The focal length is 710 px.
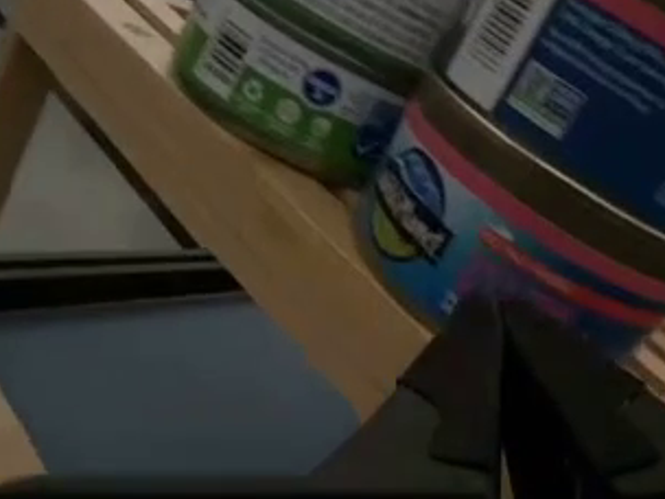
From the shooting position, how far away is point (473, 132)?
139 mm

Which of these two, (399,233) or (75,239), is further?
(75,239)

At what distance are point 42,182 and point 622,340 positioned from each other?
2.175 m

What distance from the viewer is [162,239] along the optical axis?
7.142ft

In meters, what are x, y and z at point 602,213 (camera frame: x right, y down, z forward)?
(0.052, -0.007, 0.130)

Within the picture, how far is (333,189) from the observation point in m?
0.192

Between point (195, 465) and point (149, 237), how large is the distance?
1884 millimetres

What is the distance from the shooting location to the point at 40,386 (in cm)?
33.0

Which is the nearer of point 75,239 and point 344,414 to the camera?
point 344,414

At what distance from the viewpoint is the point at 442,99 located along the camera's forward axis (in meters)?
0.147

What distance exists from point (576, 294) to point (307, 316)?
0.205 feet

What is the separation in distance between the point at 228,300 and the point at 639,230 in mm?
348

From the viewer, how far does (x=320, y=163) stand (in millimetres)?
185

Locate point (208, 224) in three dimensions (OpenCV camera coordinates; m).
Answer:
(-0.031, -0.007, 0.190)

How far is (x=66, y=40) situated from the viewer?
231 mm

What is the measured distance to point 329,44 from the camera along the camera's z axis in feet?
0.558

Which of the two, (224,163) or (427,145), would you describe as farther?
(224,163)

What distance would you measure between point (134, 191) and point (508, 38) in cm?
231.6

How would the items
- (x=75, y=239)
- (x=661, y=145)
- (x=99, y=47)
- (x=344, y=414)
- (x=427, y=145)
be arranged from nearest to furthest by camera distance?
1. (x=661, y=145)
2. (x=427, y=145)
3. (x=99, y=47)
4. (x=344, y=414)
5. (x=75, y=239)

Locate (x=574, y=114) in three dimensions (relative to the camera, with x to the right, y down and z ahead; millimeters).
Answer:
(45, -25, 126)

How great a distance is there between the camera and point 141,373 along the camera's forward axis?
0.365m

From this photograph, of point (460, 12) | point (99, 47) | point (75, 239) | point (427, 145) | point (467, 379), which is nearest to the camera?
point (467, 379)

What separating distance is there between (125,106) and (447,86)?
0.105 metres
